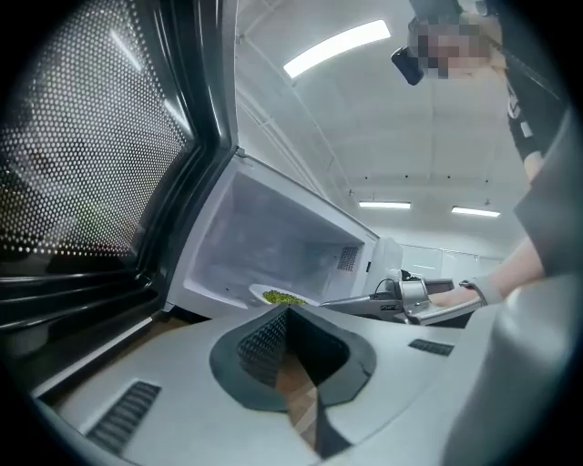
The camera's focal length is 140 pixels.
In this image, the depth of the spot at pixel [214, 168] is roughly 138 mm.
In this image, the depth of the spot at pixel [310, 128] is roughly 2348 mm.
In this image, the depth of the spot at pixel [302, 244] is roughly 492 mm.
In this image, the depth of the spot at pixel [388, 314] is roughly 124 mm.
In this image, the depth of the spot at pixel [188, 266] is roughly 150 mm.
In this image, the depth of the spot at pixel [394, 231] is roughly 3415 mm.
